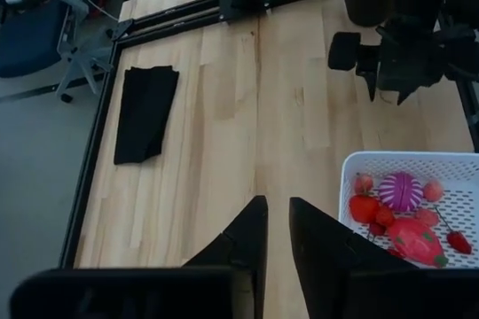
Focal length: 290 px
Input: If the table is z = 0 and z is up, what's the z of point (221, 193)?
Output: ~0.0 centimeters
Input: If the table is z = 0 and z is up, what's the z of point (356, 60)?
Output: ~11.5 centimeters
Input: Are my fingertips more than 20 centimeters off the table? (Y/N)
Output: Y
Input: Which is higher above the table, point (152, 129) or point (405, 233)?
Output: point (405, 233)
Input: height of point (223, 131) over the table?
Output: ~0.0 centimeters
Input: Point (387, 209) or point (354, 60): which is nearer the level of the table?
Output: point (387, 209)
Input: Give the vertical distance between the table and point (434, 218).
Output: ~2.3 centimeters
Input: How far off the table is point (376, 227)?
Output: ~2.6 centimeters
